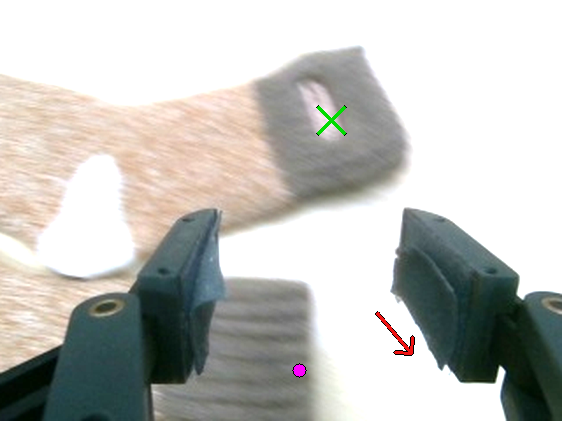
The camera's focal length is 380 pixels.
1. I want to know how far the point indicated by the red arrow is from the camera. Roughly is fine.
16 centimeters
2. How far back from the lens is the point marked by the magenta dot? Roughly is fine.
16 centimeters
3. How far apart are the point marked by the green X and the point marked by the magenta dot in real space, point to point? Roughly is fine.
13 centimeters
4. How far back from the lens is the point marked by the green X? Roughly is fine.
21 centimeters
